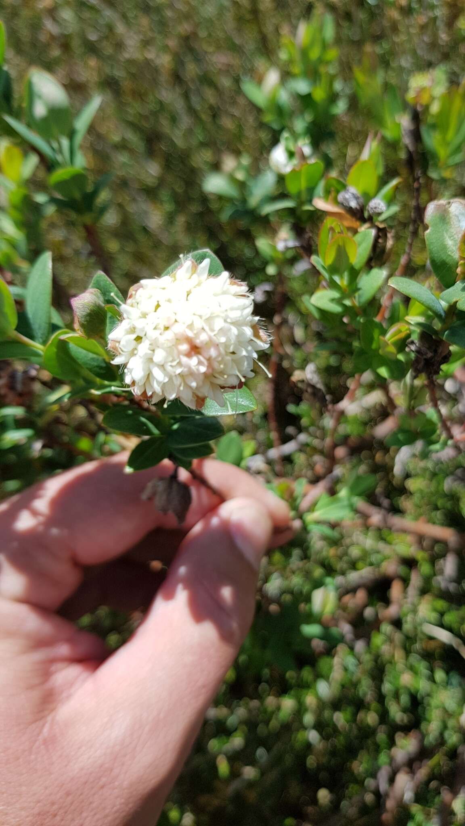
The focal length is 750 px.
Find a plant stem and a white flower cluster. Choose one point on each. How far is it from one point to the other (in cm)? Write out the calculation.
Plant stem: pixel (414, 209), depth ≈ 24.4 cm
White flower cluster: pixel (187, 336), depth ≈ 17.4 cm
Gap in the image plane ≈ 8.5 cm
Depth gap = 24.4 - 17.4 = 7.0 cm
Total distance = √(gap in the image plane² + depth gap²) = √(8.5² + 7.0²) = 11.0 cm
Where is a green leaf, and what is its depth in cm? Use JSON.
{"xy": [40, 297], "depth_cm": 21.2}
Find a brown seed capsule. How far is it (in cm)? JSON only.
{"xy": [170, 496], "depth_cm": 22.1}
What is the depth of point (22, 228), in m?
0.292
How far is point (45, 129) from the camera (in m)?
0.249
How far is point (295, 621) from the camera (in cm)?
30.0
